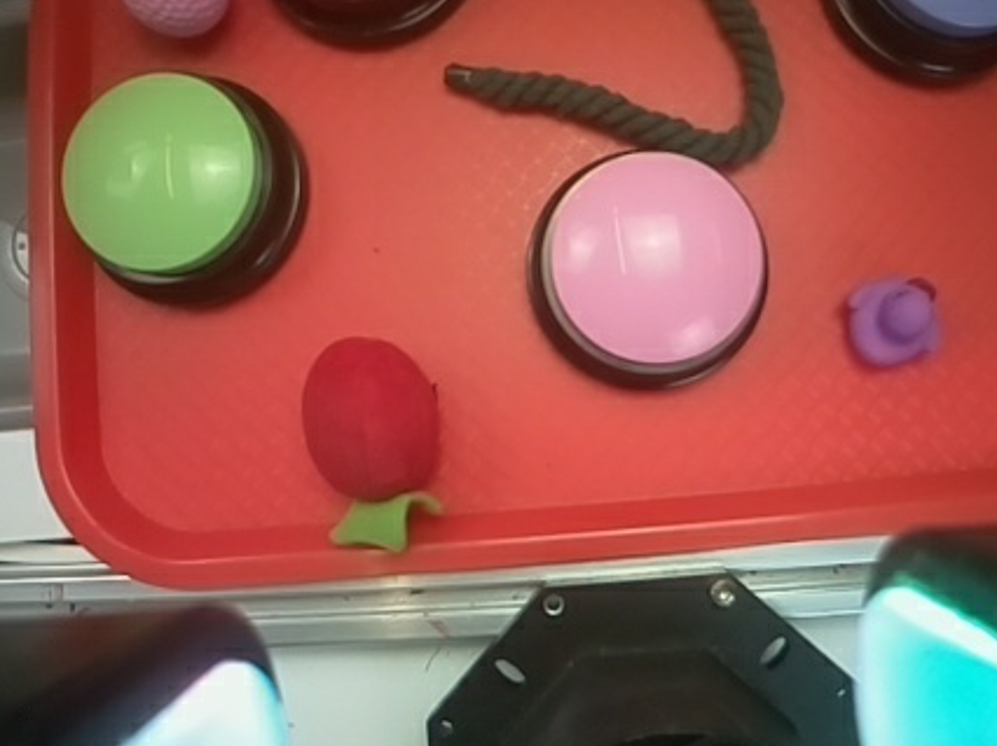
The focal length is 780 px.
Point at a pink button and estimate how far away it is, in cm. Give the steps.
Pixel: (656, 267)
Opposite edges: (545, 233), (762, 293)
Size in the image = √((762 - 545)² + (293 - 233)²) = 225 px
Real size ≈ 8.6 cm
Distance from the camera = focal length × real size / size in the image = 780 × 8.6 / 225 = 29.8 cm
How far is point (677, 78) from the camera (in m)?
0.328
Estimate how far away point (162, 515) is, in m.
0.316
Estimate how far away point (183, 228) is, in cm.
28.5
